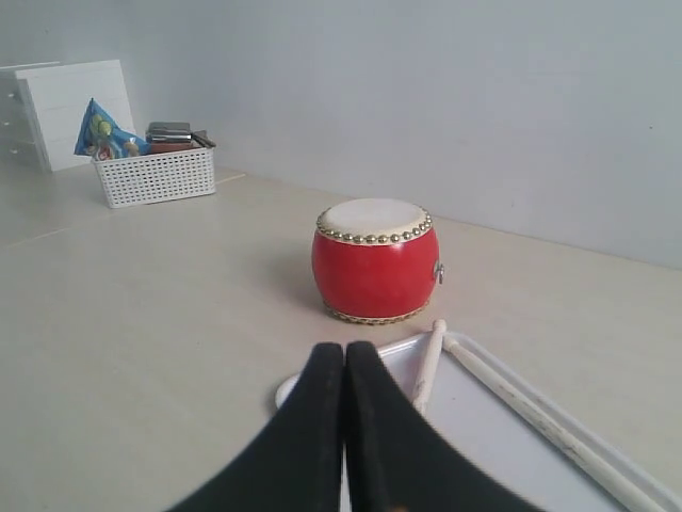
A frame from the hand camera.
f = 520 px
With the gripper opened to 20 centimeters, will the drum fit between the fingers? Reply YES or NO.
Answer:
YES
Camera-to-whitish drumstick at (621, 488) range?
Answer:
34.5 centimeters
